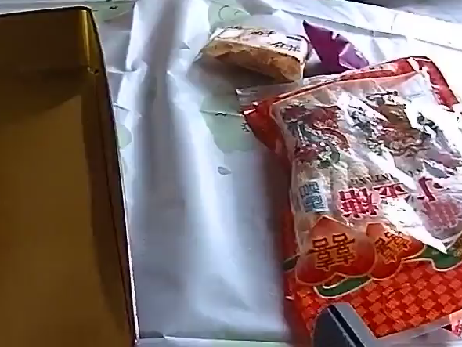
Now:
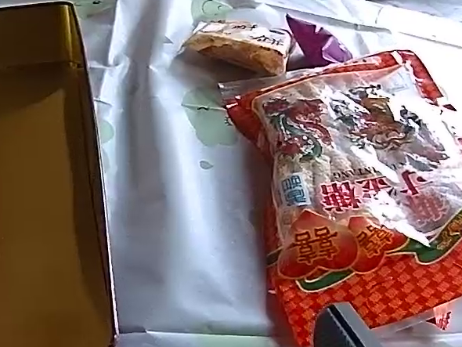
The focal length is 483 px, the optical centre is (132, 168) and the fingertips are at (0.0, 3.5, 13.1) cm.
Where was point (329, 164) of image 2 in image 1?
[347, 170]
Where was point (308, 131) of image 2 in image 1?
[325, 137]
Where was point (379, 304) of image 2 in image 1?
[396, 310]
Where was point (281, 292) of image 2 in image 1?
[298, 298]
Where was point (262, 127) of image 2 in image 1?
[280, 133]
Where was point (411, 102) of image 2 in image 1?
[428, 108]
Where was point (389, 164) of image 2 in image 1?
[406, 171]
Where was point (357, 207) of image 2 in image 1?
[374, 214]
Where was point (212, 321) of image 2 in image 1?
[230, 327]
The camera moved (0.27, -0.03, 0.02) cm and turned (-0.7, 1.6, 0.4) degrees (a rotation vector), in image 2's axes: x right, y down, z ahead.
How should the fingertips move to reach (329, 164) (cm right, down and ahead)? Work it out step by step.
Same point in image 1: (347, 170)
Lens distortion: too large to triangulate
Depth ≈ 24.6 cm
Right of the camera ≈ 10.7 cm
Down from the camera ≈ -0.2 cm
From the fingertips = (right, down, depth) - fingertips = (10.7, -0.2, 24.6) - (0.0, 3.5, 13.1) = (10.7, -3.7, 11.5) cm
Between the fingers? no
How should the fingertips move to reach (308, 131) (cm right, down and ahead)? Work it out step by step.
Same point in image 1: (325, 137)
Lens distortion: too large to triangulate
Depth ≈ 26.4 cm
Right of the camera ≈ 10.1 cm
Down from the camera ≈ -2.1 cm
From the fingertips = (right, down, depth) - fingertips = (10.1, -2.1, 26.4) - (0.0, 3.5, 13.1) = (10.1, -5.6, 13.3) cm
Between the fingers? no
